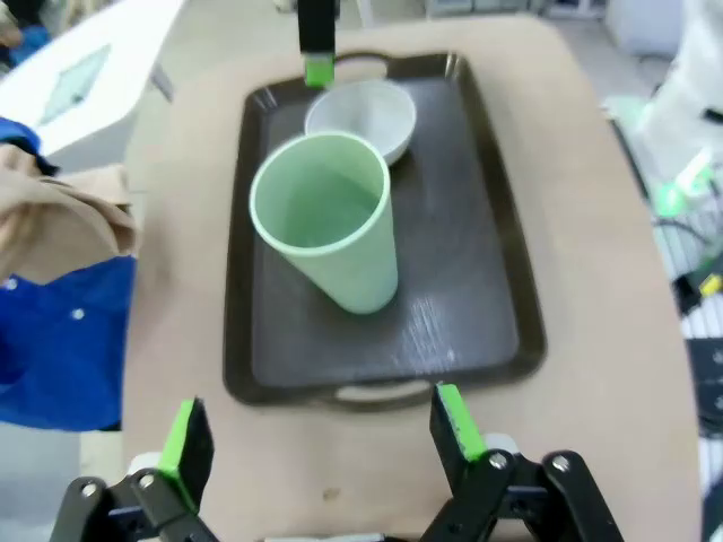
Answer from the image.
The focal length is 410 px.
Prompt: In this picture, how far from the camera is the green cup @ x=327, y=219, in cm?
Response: 34.7 centimetres

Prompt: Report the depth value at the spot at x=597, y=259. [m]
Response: 0.355 metres

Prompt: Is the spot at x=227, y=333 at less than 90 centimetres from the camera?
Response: Yes

